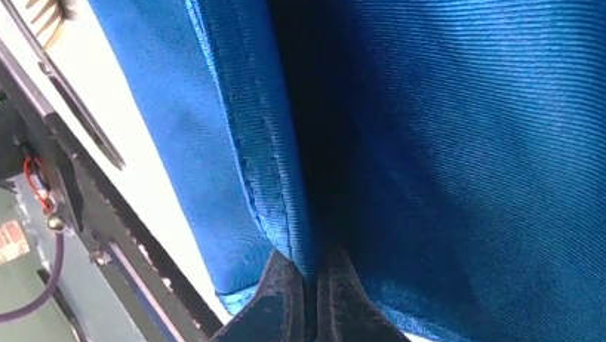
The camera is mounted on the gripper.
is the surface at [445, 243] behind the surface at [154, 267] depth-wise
No.
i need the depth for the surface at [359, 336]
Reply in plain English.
The image puts the surface at [359, 336] at a depth of 9.0 cm.
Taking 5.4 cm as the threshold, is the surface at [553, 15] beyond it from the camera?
Yes.
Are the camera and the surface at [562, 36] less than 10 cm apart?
Yes.
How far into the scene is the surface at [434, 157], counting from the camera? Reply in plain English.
The depth of the surface at [434, 157] is 11.7 cm.
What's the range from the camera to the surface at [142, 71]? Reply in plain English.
The estimated depth of the surface at [142, 71] from the camera is 17.9 cm.
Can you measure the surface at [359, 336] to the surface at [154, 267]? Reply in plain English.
Between the surface at [359, 336] and the surface at [154, 267], the distance is 27.4 cm.
